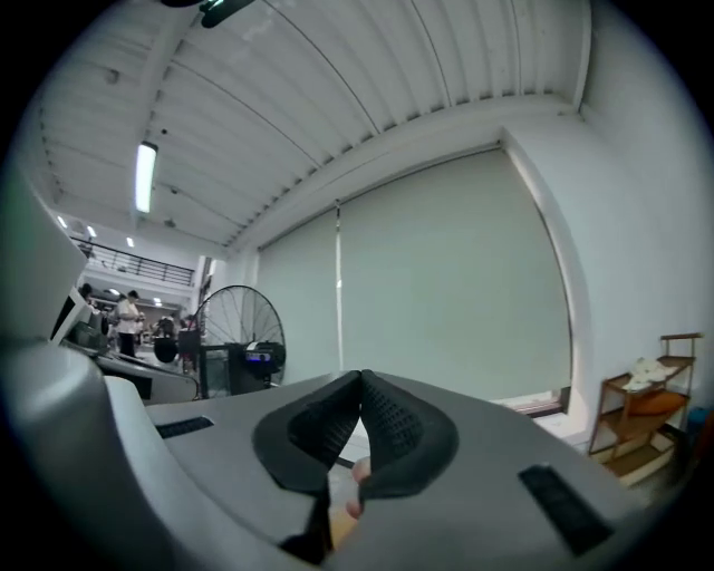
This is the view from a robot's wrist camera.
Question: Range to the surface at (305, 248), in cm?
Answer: 208.3 centimetres

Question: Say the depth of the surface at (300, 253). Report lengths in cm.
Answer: 210.4 centimetres

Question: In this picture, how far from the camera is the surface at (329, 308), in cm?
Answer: 168.7 centimetres

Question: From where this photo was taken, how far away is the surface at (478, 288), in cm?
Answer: 105.5 centimetres

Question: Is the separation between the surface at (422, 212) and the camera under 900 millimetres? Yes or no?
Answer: No

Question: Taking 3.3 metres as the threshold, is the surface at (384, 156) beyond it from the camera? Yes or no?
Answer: No

